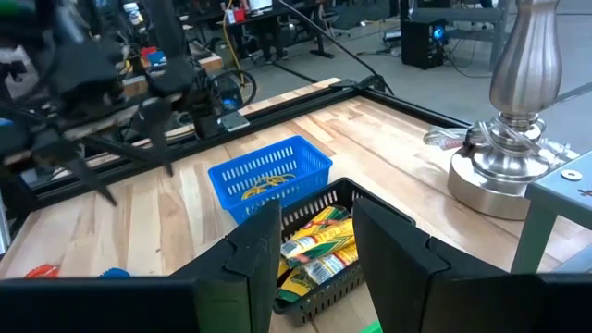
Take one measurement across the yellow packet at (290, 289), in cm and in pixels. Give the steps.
Real size ≈ 3.2 cm
Edges: (281, 298), (307, 276)
Size in the image = √((307 − 281)² + (298 − 276)²) = 34 px
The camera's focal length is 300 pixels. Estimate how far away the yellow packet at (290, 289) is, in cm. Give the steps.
Distance = focal length × real size / size in the image = 300 × 3.2 / 34 = 28.2 cm
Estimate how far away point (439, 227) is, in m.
0.346
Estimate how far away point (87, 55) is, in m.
0.257
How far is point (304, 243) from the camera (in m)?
0.298
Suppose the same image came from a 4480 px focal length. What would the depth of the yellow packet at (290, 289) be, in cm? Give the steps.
Distance = focal length × real size / size in the image = 4480 × 3.2 / 34 = 421.6 cm
